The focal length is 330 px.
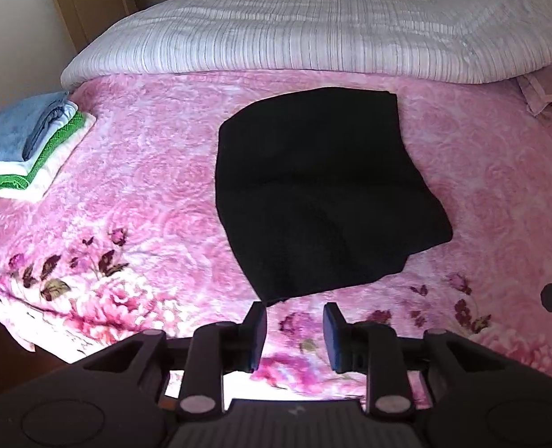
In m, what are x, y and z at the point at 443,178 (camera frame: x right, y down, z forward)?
(0.344, -0.095, 0.623)

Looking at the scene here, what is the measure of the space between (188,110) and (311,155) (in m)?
0.382

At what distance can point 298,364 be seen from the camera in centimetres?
44.2

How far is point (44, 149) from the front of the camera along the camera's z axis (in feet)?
2.134

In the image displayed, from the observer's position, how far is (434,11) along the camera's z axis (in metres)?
0.925

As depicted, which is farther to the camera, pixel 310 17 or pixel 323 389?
pixel 310 17

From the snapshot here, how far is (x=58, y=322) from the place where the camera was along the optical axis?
48.9 centimetres

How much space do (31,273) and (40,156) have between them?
11.29 inches

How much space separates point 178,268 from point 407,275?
1.239 feet

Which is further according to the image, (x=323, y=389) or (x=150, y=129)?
(x=150, y=129)

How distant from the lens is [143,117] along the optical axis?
32.54 inches

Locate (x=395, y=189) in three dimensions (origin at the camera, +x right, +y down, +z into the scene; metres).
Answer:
(0.219, -0.065, 0.585)

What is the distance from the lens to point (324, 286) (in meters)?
0.498

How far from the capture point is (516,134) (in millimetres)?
686

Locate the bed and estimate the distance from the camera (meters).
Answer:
[124,194], 0.658 meters

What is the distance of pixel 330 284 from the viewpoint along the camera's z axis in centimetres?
49.9

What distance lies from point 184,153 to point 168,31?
1.717 ft

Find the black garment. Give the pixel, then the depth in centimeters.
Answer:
(325, 198), 56.8 centimeters

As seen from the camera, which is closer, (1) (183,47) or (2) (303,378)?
(2) (303,378)
